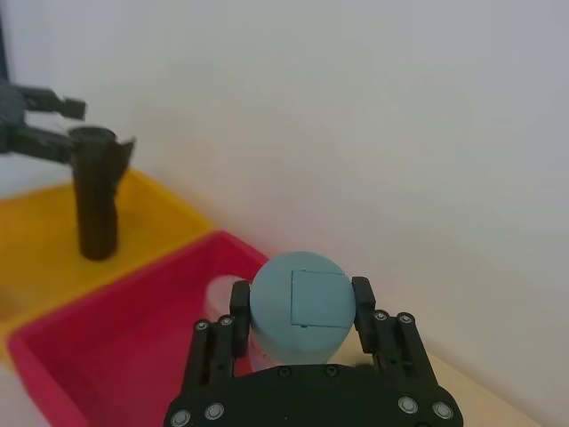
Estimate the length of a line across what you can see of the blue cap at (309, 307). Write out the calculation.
Physical size: about 4.6 cm
Edge pixels: (251, 310), (355, 305)
Size in the image = sqrt((355 - 251)^2 + (310 - 305)^2) = 104 px
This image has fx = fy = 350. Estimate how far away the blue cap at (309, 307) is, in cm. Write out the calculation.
Distance = focal length * physical size / size in the image = 350 * 4.6 / 104 = 15.5 cm
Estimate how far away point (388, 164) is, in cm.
34.9
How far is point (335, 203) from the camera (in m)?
0.405
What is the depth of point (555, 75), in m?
0.249
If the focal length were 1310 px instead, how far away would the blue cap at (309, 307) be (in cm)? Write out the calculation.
Distance = focal length * physical size / size in the image = 1310 * 4.6 / 104 = 57.9 cm
